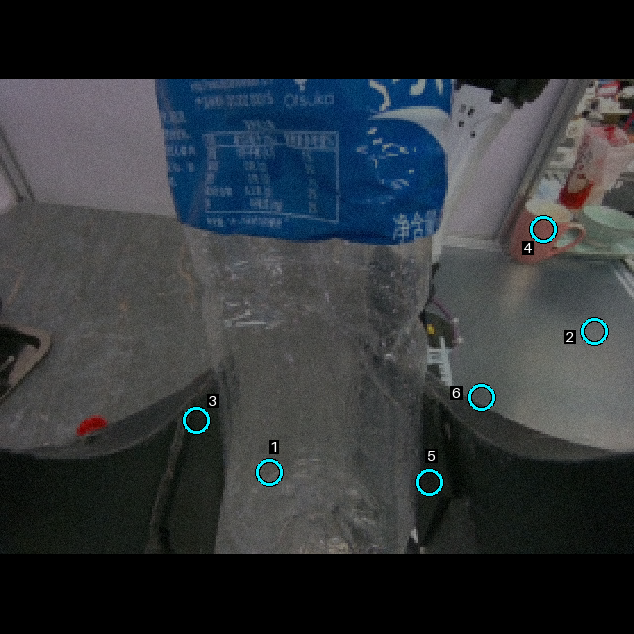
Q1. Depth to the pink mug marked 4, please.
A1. 27.7 in

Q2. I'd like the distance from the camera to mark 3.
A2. 3.9 in

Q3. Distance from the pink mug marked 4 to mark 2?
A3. 7.9 in

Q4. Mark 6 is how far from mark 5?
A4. 18.3 in

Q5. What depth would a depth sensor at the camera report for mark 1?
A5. 4.6 in

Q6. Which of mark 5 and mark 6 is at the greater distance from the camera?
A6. mark 6

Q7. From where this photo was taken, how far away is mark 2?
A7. 25.1 in

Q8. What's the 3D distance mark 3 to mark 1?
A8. 1.2 in

